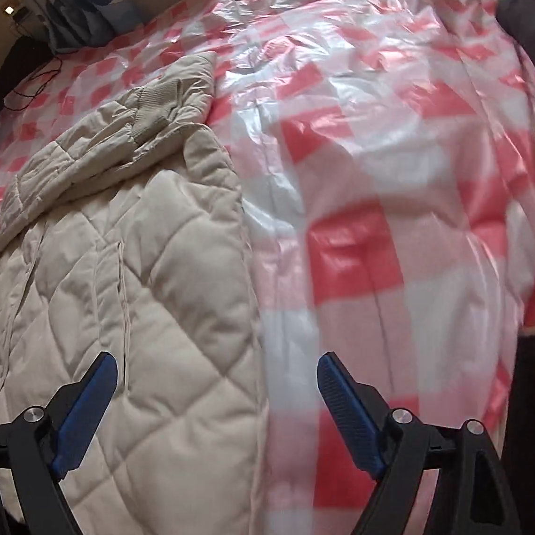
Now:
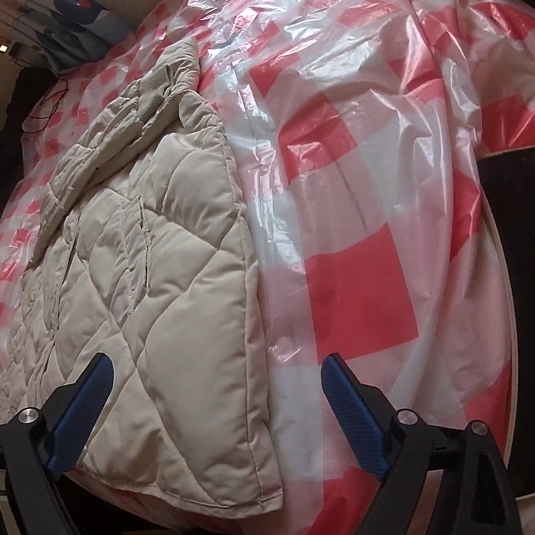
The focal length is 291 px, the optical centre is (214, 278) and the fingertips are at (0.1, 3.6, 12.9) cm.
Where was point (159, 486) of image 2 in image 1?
out of view
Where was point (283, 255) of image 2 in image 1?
[297, 396]
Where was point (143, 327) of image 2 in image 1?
[122, 439]
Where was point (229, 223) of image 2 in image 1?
[243, 349]
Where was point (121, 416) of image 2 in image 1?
[95, 520]
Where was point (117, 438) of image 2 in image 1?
out of view
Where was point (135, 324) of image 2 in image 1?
[109, 426]
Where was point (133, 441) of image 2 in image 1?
out of view
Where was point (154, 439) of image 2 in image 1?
out of view
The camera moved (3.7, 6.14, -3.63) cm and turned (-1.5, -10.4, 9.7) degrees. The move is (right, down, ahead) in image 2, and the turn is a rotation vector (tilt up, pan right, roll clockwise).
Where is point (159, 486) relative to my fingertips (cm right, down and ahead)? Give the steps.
In image 1: out of view, so can't triangulate
Estimated depth ≈ 13.6 cm
Right of the camera ≈ -3.2 cm
Down from the camera ≈ 12.2 cm
Offset = (right, down, depth) - fingertips = (-3.2, 12.2, 13.6) - (0.1, 3.6, 12.9) = (-3.3, 8.6, 0.7) cm
Would closing now pinch that exact spot? no
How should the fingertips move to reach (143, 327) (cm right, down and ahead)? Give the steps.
In image 1: (122, 439)
Lens distortion: too large to triangulate
Estimated depth ≈ 18.6 cm
Right of the camera ≈ -4.7 cm
Down from the camera ≈ 3.3 cm
Offset = (right, down, depth) - fingertips = (-4.7, 3.3, 18.6) - (0.1, 3.6, 12.9) = (-4.8, -0.3, 5.7) cm
Would closing now pinch that exact spot? no
